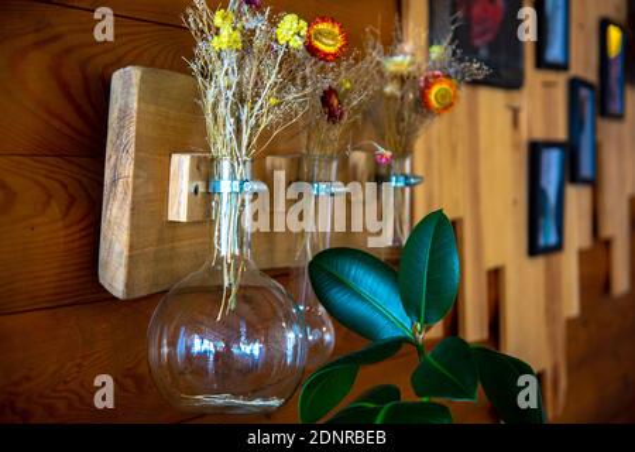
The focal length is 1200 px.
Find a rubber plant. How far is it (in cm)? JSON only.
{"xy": [401, 326], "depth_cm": 107.3}
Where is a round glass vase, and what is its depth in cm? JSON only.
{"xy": [227, 321], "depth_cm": 105.6}
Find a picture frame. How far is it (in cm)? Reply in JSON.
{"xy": [546, 197], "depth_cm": 185.4}
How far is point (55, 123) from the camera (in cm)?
106.5
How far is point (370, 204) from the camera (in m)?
1.333
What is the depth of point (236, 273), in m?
1.085
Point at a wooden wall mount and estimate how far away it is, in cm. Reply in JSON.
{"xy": [167, 182], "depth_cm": 111.6}
